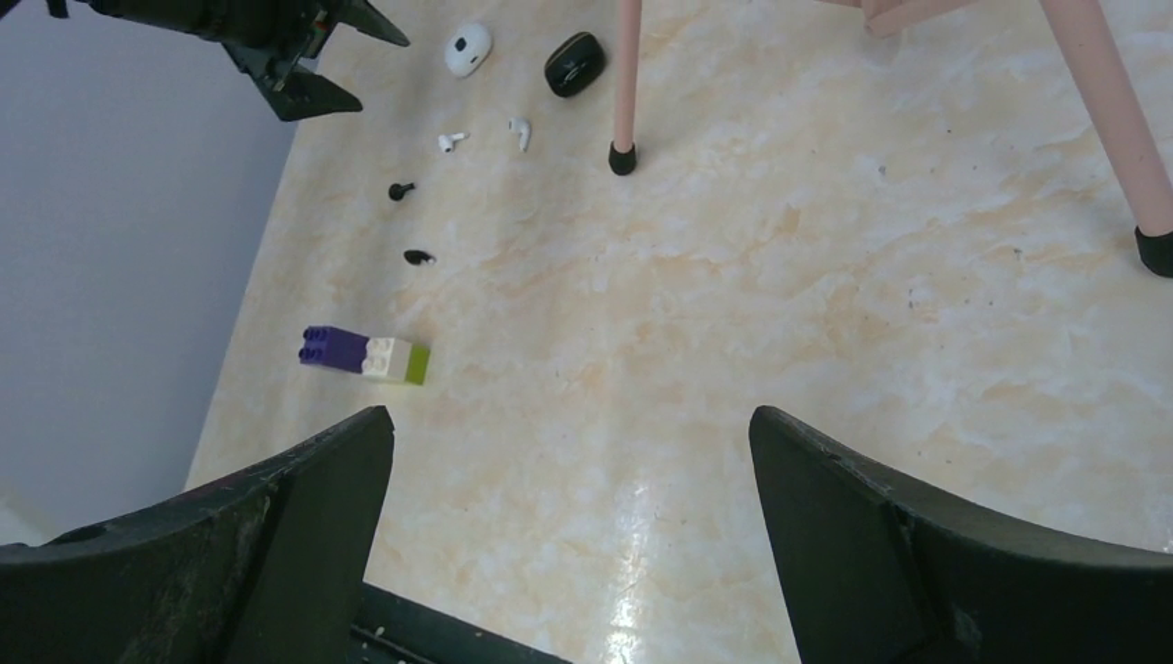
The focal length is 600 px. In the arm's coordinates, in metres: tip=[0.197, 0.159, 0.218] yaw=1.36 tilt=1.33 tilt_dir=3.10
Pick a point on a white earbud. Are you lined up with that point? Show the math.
White earbud: pixel (519, 125)
Spot straight below the gripper: (802, 509)
Error right in the picture ~ -0.195 m
Error up in the picture ~ 0.341 m
Picture right, in the arm's axes = (cos(yaw), sin(yaw)) = (cos(1.36), sin(1.36)) = (0.209, 0.978)
Picture up, in the arm's axes = (-sin(yaw), cos(yaw)) = (-0.978, 0.209)
Move = error right * picture right + error up * picture up = -0.195 * (0.209, 0.978) + 0.341 * (-0.978, 0.209) = (-0.374, -0.119) m
Goal = tip + move = (0.197, 0.159) + (-0.374, -0.119) = (-0.177, 0.040) m
Distance to move = sqrt((-0.374)**2 + (-0.119)**2) = 0.392 m
Lined up (within 0.02 m)? 0.392 >= 0.02, so no
